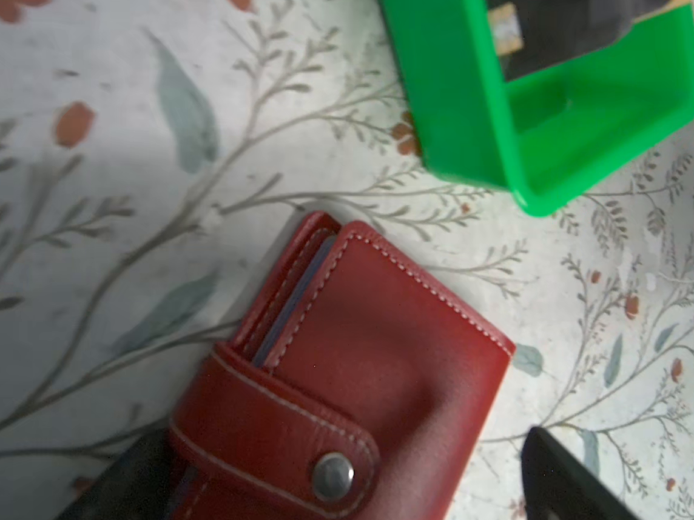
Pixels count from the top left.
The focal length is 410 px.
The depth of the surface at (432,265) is 137 mm.
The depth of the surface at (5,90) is 80 mm.
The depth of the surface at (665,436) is 221 mm.
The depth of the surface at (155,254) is 98 mm.
